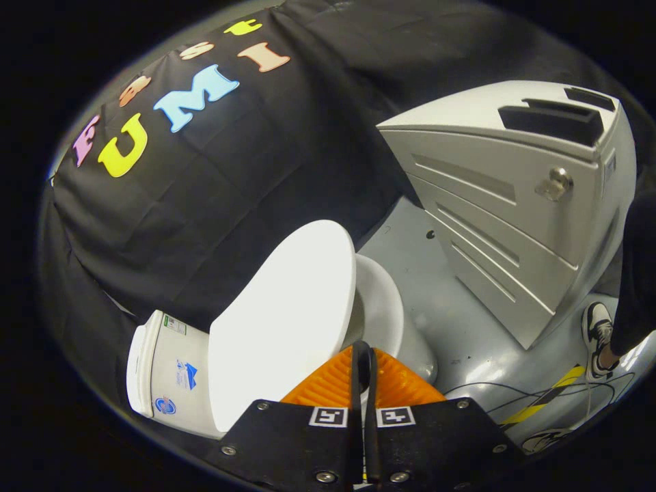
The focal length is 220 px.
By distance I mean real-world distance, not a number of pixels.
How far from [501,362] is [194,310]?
1.328 metres

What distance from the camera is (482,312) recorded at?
1.557 feet

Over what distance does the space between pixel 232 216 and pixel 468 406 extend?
1.013 meters

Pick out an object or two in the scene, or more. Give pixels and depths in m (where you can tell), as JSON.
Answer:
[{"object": "white toilet lid", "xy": [279, 322]}, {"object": "grey ribbed cabinet", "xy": [503, 219], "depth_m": 0.180}, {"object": "grey floor", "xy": [456, 328], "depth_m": 0.499}, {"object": "tank", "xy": [170, 372]}]

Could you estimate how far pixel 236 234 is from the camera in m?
0.959

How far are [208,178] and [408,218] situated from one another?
0.896 metres

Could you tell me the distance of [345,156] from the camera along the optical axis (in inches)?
38.56

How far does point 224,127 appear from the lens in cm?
74.8

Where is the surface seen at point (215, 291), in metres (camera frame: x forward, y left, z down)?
(1.027, 0.586, 0.253)

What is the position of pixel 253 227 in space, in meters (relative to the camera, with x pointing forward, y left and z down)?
(0.970, 0.336, -0.098)

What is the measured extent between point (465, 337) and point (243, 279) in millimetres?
984

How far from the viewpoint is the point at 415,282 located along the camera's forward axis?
27.20 inches

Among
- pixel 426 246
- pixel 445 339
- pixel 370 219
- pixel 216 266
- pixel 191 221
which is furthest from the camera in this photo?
pixel 370 219

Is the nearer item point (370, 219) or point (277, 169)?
point (277, 169)

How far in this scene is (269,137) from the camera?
2.731 ft

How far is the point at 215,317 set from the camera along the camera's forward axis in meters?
1.077

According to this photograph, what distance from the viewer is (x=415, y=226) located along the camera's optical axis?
87.5 centimetres

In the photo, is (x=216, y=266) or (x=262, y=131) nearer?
(x=262, y=131)
